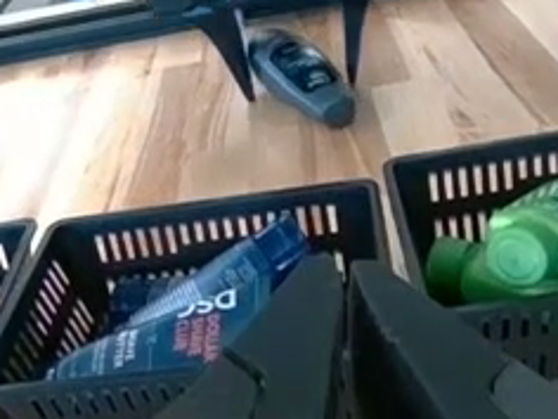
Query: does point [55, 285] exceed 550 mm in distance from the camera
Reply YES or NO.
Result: NO
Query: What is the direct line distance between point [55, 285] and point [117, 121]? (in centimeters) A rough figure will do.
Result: 27 cm
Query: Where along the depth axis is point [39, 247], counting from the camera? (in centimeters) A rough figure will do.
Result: 35 cm
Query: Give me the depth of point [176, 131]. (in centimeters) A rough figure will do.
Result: 57 cm
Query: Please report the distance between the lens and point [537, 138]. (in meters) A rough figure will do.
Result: 0.36 m
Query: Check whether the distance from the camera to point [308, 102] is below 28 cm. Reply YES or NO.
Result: NO
